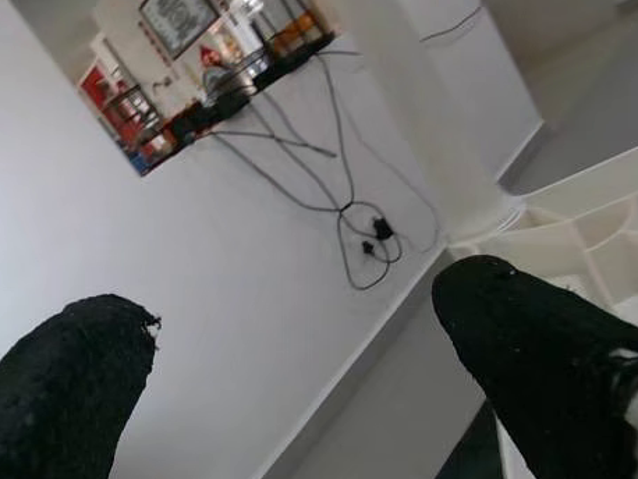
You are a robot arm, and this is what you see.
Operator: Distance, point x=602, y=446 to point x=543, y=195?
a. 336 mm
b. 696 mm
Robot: a
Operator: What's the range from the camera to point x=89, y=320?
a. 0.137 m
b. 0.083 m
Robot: b
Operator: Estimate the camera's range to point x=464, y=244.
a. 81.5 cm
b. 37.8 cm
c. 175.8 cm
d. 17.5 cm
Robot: b
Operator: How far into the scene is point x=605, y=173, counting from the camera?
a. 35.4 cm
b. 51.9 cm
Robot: a
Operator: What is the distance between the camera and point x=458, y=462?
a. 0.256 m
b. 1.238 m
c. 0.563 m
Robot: a
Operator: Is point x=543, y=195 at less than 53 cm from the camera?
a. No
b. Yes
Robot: b
